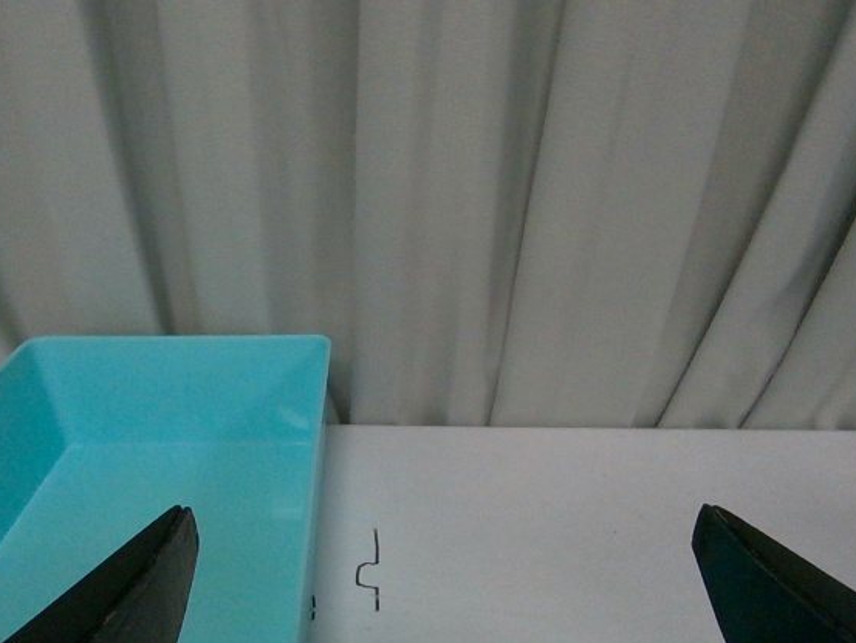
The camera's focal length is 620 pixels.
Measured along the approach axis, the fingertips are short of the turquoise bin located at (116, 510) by 27.7 cm.
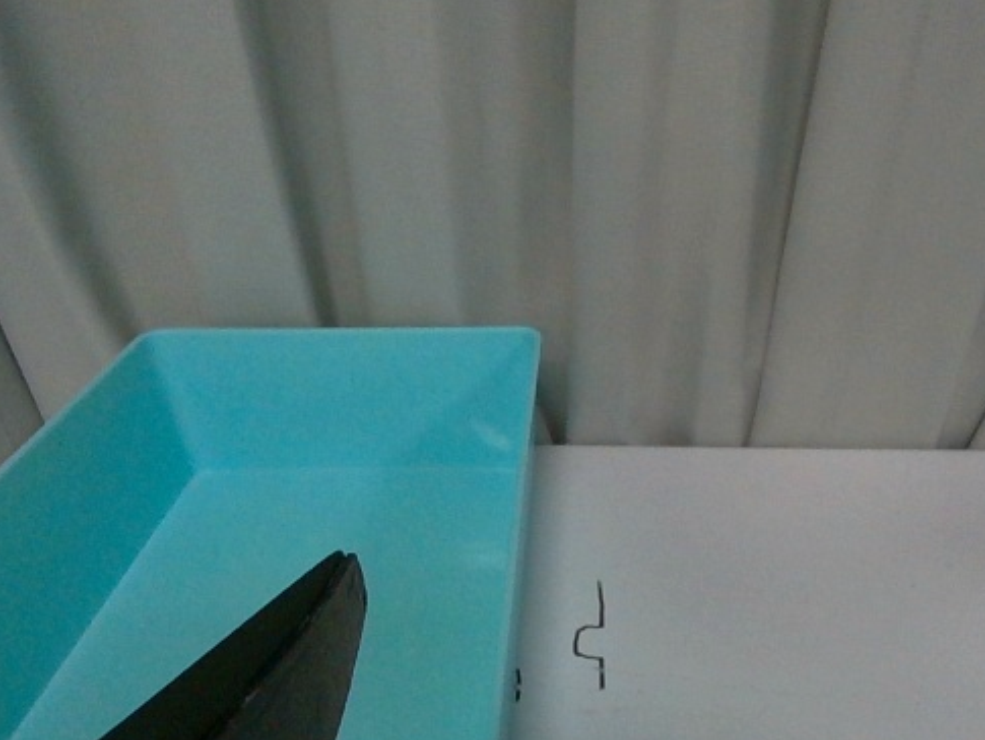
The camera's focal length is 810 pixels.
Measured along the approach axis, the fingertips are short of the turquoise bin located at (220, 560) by 27.5 cm.
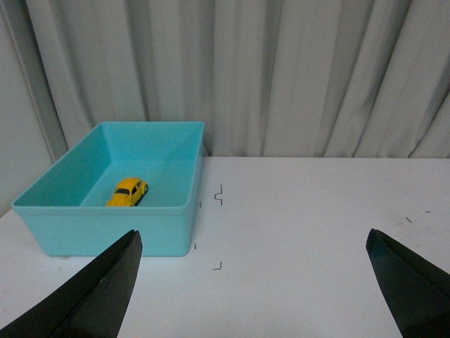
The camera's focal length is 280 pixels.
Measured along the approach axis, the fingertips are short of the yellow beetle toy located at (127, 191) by 33.1 cm.
